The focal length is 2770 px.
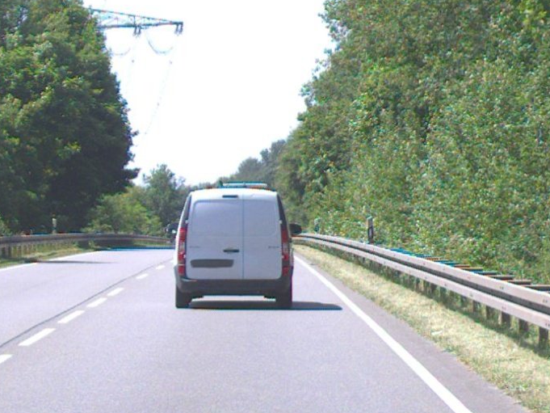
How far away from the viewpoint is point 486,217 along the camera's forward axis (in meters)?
51.6

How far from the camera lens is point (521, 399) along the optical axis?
2112cm

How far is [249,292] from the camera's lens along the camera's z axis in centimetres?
4019

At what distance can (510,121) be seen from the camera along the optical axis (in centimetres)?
5284

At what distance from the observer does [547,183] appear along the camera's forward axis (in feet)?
162

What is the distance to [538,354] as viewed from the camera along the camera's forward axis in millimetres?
25531

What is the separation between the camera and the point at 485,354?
27.3m

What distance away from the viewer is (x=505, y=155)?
5043 cm

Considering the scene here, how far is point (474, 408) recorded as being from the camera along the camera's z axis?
20.4m
